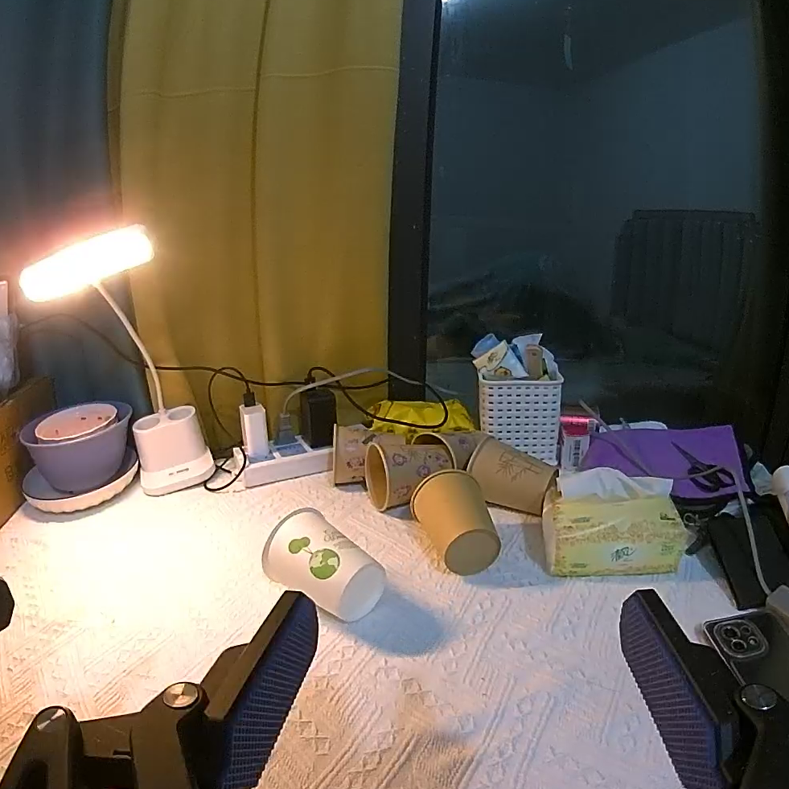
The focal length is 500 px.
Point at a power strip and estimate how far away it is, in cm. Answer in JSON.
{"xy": [289, 461], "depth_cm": 58.0}
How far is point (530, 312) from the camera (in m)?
0.76
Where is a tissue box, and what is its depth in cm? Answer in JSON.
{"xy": [593, 537], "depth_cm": 40.7}
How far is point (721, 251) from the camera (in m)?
0.89
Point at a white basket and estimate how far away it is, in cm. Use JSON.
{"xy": [516, 410], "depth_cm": 59.6}
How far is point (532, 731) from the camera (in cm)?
27.9
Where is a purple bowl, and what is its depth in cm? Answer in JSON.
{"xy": [79, 464], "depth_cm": 45.4}
